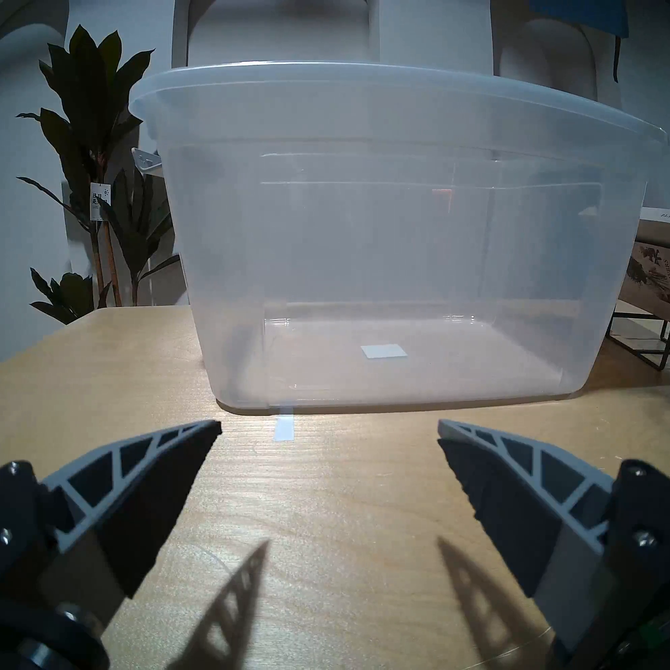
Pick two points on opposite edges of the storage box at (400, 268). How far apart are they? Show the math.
Real size: about 22.9 cm
Endpoints: (396, 66), (404, 403)
Apparent size = sqrt((404 - 396)^2 + (403 - 66)^2) = 337 px
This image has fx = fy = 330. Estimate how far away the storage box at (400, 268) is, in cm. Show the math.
Depth = focal length * real size / apparent size = 330 * 22.9 / 337 = 22.4 cm
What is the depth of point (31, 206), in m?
1.15
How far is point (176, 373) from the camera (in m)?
0.33
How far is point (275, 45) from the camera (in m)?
1.23
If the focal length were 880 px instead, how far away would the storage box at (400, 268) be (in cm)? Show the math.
Depth = focal length * real size / apparent size = 880 * 22.9 / 337 = 59.8 cm
